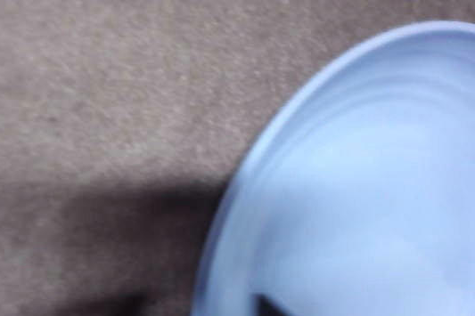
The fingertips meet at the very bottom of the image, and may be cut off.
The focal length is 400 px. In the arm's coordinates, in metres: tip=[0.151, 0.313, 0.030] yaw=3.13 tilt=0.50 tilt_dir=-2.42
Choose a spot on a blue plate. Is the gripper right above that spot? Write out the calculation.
Blue plate: at (368, 206)
Going straight down, the gripper lands at: (184, 298)
Error right in the image ≈ 0.076 m
Error up in the image ≈ 0.032 m
Image right, in the arm's axes = (cos(yaw), sin(yaw)) = (cos(3.13), sin(3.13)) = (-1.000, 0.012)
Image up, in the arm's axes = (-sin(yaw), cos(yaw)) = (-0.012, -1.000)
Move = error right · image right + error up · image up = 0.076 · (-1.000, 0.012) + 0.032 · (-0.012, -1.000) = (-0.076, -0.031) m
Goal = tip + move = (0.151, 0.313) + (-0.076, -0.031) = (0.075, 0.282) m
Distance to move = √((-0.076)² + (-0.031)²) = 0.082 m
Lined up (within 0.02 m)? 0.082 ≥ 0.02, so no
